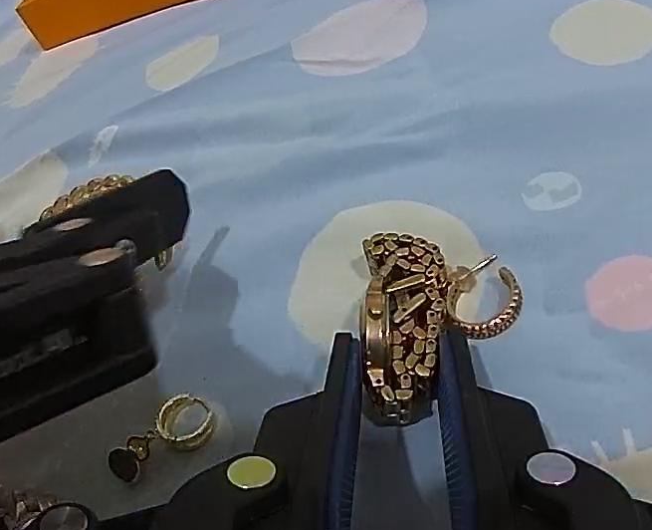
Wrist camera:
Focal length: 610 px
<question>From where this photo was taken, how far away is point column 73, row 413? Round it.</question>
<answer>16 cm</answer>
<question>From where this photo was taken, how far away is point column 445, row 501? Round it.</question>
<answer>11 cm</answer>
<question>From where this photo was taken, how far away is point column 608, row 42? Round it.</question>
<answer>16 cm</answer>
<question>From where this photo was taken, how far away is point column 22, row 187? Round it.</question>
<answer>23 cm</answer>
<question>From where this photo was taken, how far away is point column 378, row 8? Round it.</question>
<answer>21 cm</answer>
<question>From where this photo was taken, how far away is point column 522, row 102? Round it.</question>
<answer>16 cm</answer>
